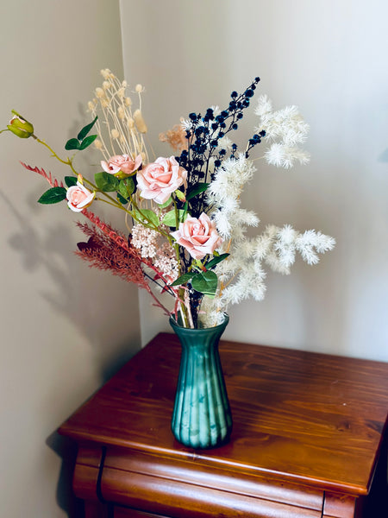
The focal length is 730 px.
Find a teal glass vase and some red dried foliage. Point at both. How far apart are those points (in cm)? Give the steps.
Teal glass vase: pixel (201, 390), depth ≈ 132.6 cm
Red dried foliage: pixel (110, 255), depth ≈ 128.3 cm
Offset across the image ≈ 29.2 cm
Depth offset = 132.6 - 128.3 = 4.3 cm
Straight-line distance = sqrt(offset across the image^2 + depth offset^2) = sqrt(29.2^2 + 4.3^2) = 29.5 cm
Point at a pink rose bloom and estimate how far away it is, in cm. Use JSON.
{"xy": [197, 236], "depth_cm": 115.7}
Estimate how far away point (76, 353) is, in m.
1.577
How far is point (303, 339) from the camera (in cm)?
174.2
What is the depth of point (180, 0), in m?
1.638
